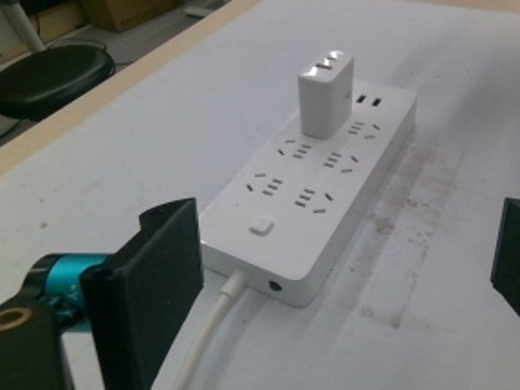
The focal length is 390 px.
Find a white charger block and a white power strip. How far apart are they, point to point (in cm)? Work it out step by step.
White charger block: at (324, 91), depth: about 27.2 cm
White power strip: at (318, 194), depth: about 26.2 cm
Gap in the image plane: about 7.2 cm
Depth gap = 27.2 - 26.2 = 1.0 cm
Total distance = sqrt(gap in the image plane^2 + depth gap^2) = sqrt(7.2^2 + 1.0^2) = 7.3 cm
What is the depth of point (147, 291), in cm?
7.6
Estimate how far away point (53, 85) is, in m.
0.978
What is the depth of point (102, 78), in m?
1.026
